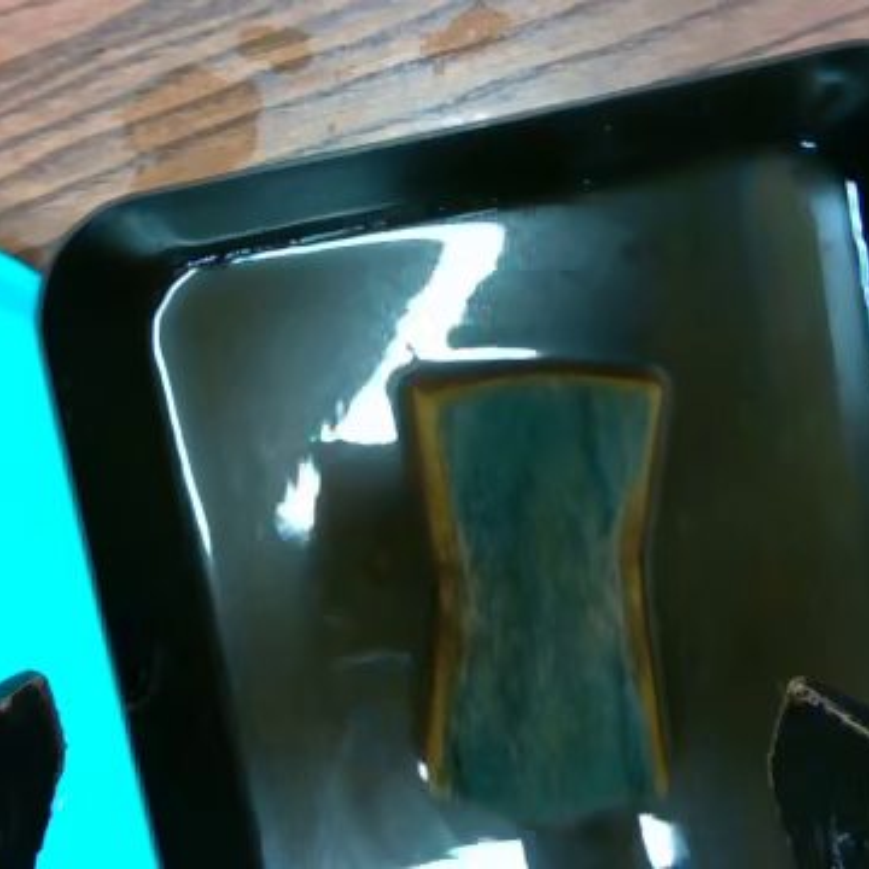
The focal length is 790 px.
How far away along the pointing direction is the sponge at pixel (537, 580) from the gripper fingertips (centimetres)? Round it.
7
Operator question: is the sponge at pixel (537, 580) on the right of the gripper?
yep
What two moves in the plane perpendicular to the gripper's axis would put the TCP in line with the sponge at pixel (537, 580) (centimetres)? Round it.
right by 3; down by 3
